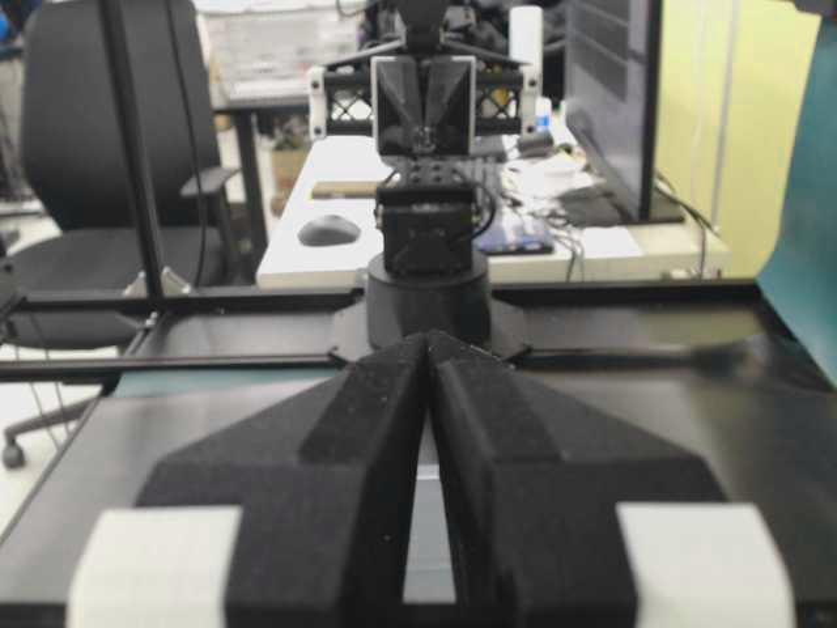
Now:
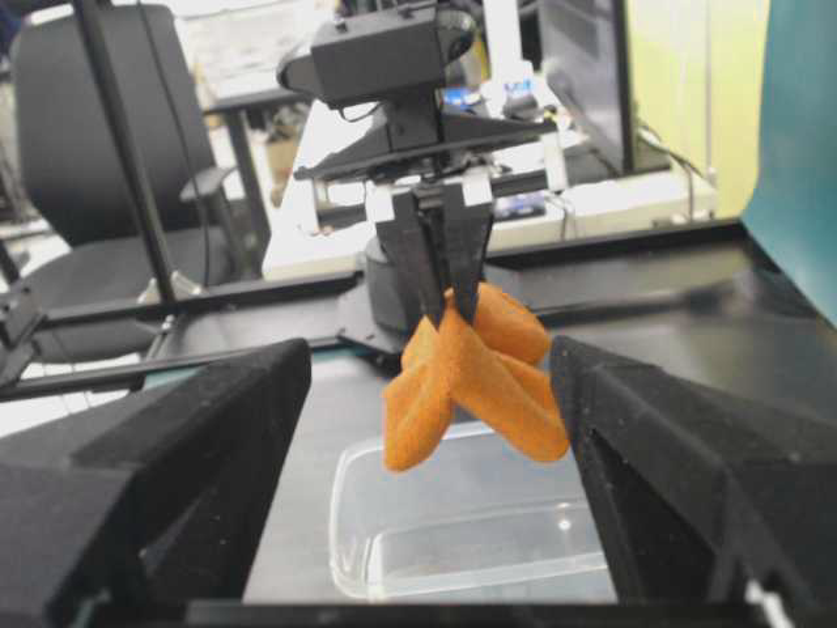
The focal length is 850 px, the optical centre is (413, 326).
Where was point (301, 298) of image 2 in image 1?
[294, 310]
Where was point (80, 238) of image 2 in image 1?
[72, 223]
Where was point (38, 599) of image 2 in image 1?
on the gripper
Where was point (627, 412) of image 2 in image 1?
on the gripper
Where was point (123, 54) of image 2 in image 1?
[140, 42]
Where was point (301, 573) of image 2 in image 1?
hidden
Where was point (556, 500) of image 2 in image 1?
hidden
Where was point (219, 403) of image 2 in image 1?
on the gripper
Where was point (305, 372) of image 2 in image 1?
moved
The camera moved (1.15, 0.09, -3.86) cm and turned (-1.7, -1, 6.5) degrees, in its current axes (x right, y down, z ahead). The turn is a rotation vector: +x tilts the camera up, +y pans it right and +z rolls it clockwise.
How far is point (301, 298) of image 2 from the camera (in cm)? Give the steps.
Match in image 1: (294, 310)
Lens distortion: small
Without the rotation = (294, 310) rotated by (1.7, 1, -6.5) degrees = (307, 298)
Shift in x = 307 - 301 = 6 px, too small to triangulate
Estimated depth ≈ 95.6 cm
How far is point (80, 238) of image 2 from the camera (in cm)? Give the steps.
Match in image 1: (72, 223)
Lens distortion: small
Without the rotation = (72, 223) rotated by (1.7, 1, -6.5) degrees = (77, 237)
Shift in x = 77 - 80 = -3 px, too small to triangulate
Estimated depth ≈ 202.2 cm
